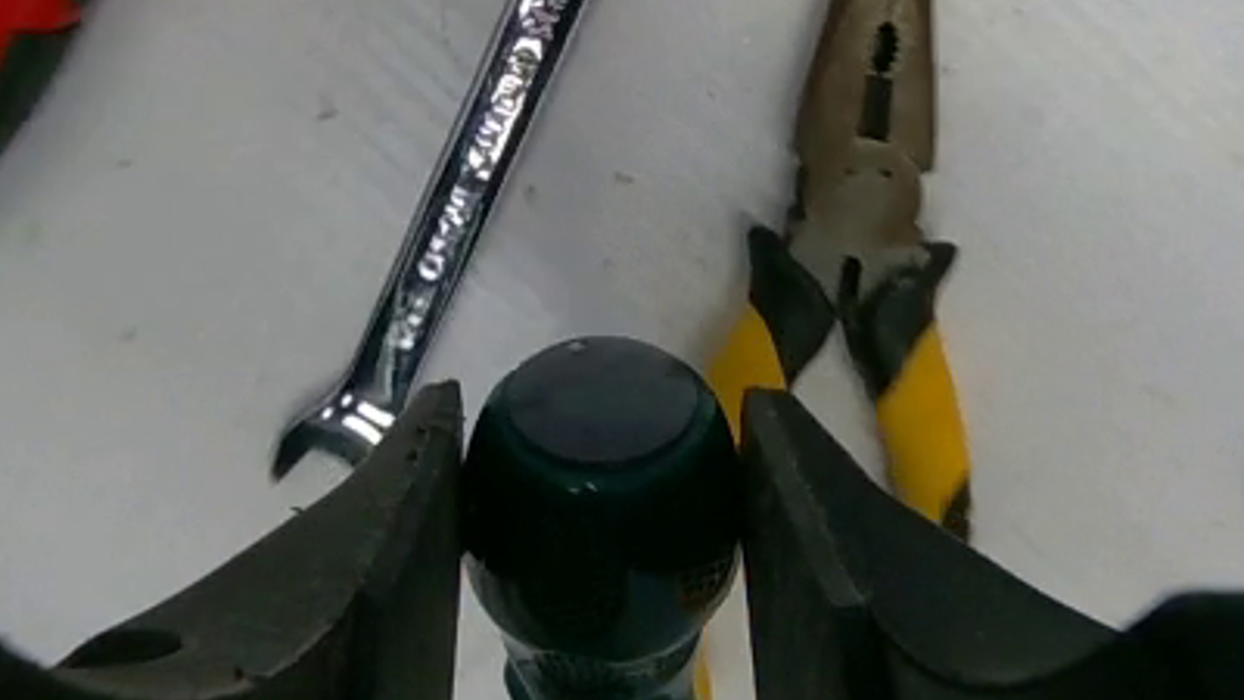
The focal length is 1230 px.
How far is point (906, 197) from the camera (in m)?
0.191
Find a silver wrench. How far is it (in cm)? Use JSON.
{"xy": [511, 113], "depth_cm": 19.8}
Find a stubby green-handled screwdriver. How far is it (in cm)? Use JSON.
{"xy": [598, 518], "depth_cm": 13.0}
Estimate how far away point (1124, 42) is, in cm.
19.2
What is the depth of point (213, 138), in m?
0.201
